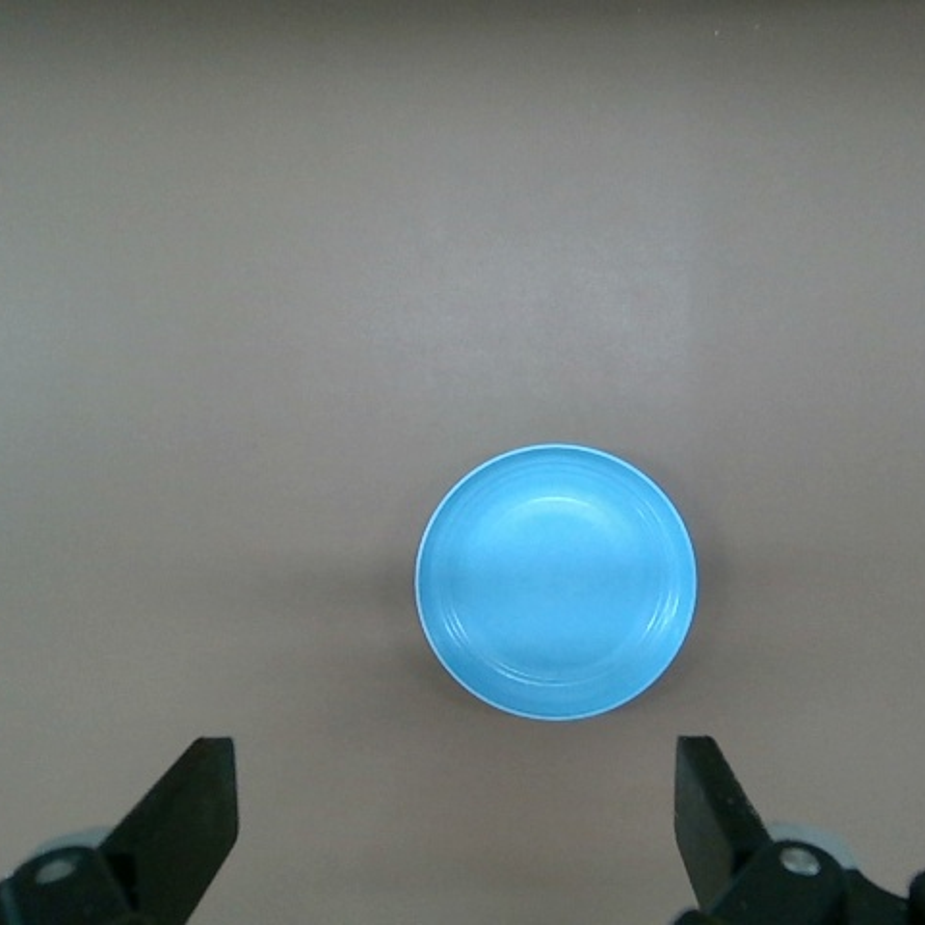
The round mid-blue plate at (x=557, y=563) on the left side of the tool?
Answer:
No
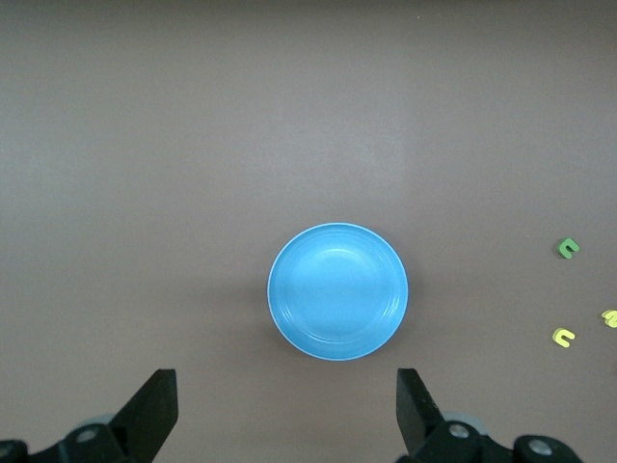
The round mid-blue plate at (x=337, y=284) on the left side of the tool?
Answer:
No
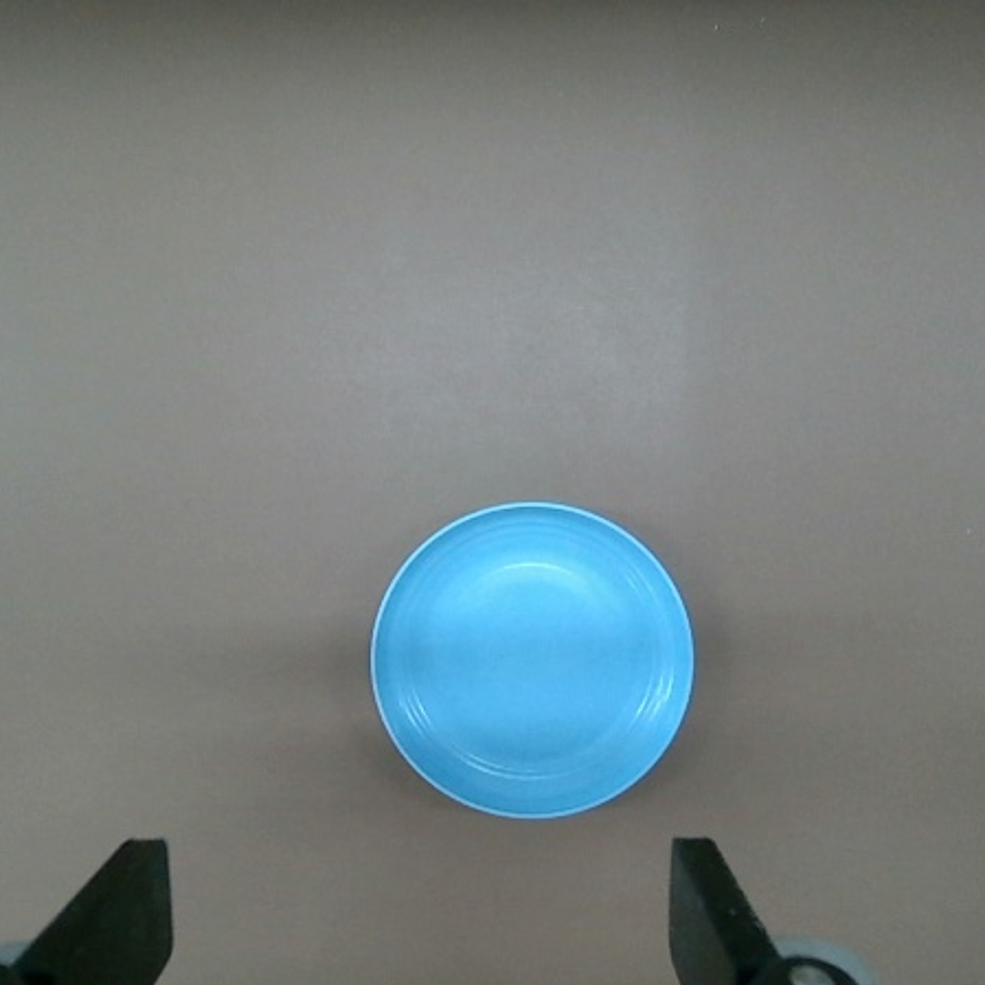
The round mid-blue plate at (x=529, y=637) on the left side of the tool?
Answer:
No
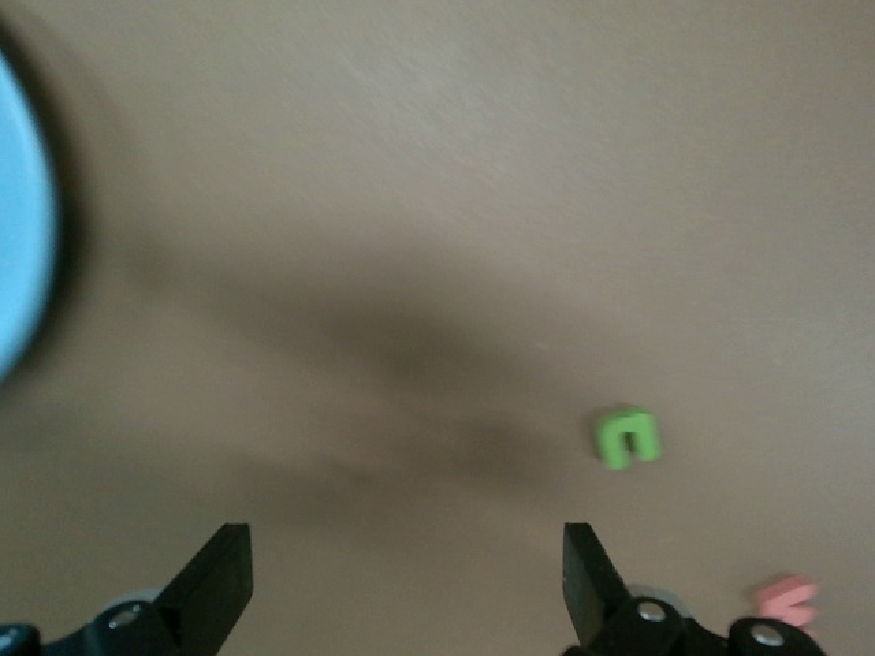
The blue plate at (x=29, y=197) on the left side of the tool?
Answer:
Yes
